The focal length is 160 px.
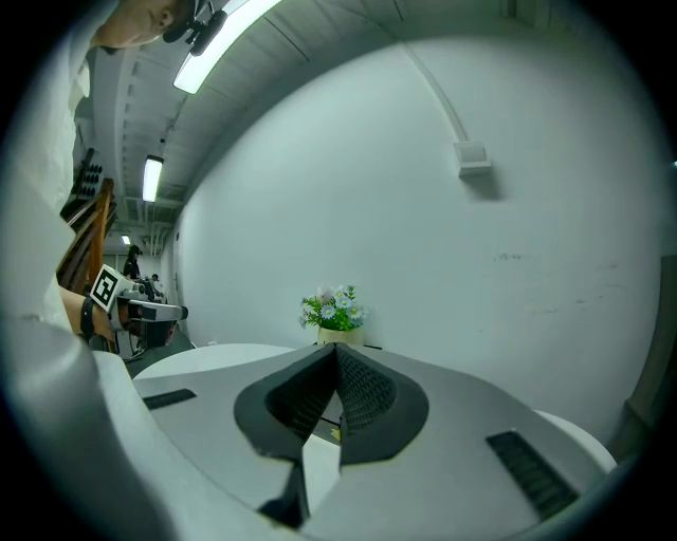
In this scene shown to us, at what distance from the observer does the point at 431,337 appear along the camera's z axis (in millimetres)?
383

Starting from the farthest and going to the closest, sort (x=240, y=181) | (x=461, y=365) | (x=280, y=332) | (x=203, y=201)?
(x=203, y=201) > (x=240, y=181) > (x=280, y=332) > (x=461, y=365)

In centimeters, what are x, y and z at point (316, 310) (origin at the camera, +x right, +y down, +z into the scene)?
(-5.6, 11.1, 39.8)

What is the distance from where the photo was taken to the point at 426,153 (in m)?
0.378

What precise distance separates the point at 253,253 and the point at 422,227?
76.3 centimetres

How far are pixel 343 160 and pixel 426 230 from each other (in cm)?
38.2

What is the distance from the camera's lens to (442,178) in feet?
1.193

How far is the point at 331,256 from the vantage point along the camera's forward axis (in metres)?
0.537

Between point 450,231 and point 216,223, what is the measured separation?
1431 millimetres

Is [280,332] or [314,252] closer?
[314,252]

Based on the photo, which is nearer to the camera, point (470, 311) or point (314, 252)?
point (470, 311)

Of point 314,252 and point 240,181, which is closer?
point 314,252

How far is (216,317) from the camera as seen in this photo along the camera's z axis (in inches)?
42.08

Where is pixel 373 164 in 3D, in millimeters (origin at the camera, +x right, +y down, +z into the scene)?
(114, -333, 460)

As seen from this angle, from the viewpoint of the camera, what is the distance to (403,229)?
16.67 inches

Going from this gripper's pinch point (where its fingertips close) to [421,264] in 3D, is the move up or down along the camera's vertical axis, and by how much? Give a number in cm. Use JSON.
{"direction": "up", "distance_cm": 5.9}

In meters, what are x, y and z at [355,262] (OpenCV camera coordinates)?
(0.053, -0.013, 0.494)

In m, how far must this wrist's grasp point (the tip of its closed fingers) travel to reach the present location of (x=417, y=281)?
0.371

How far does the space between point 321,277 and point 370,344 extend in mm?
279

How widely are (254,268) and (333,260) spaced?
1.554 feet

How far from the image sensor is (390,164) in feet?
1.422

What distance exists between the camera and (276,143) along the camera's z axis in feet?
2.306

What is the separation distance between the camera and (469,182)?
329 mm

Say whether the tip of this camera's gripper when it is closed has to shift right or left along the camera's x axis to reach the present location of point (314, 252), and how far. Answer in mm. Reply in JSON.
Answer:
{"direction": "left", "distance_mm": 80}

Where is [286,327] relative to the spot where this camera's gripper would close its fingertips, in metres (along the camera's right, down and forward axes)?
(-0.222, 0.209, 0.544)

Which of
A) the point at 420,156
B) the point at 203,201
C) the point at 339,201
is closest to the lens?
the point at 420,156

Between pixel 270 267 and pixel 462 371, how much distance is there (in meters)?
0.803
